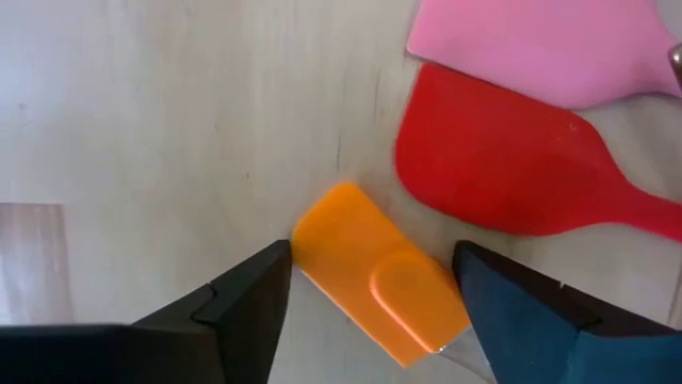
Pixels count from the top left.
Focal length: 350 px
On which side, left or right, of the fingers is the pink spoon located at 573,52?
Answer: Looks like right.
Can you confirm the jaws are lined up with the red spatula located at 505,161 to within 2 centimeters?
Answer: No
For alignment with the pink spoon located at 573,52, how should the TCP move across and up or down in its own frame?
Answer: It's 5.3 centimeters to the right and 6.0 centimeters up in the gripper's frame.
